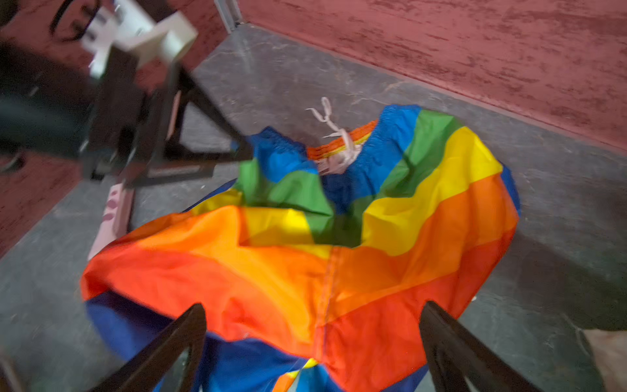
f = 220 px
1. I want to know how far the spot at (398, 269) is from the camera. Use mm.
211 mm
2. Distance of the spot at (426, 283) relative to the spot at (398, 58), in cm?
39.7 cm
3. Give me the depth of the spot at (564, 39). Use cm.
27.9 cm
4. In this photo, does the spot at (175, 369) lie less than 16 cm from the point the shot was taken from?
yes
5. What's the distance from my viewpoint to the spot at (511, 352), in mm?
246 mm
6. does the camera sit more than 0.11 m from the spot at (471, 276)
yes
